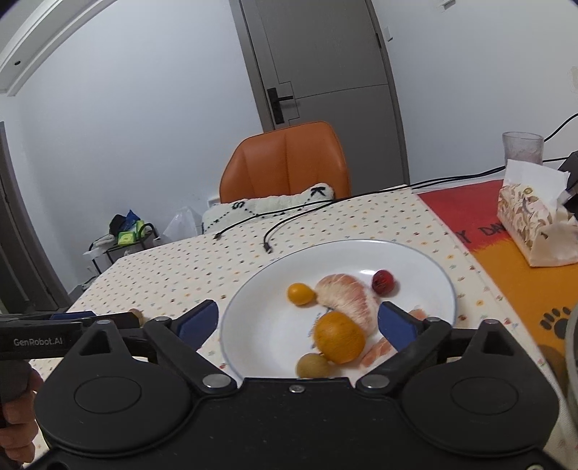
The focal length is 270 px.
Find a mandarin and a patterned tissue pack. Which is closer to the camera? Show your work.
Mandarin: at (339, 336), depth: about 18.7 cm
Patterned tissue pack: at (523, 220), depth: about 24.3 cm
Comparison: 18.7 < 24.3
Answer: mandarin
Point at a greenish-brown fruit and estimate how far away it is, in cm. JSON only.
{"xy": [314, 365], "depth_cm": 18.0}
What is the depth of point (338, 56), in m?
1.388
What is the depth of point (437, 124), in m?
1.119
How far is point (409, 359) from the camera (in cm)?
6.4
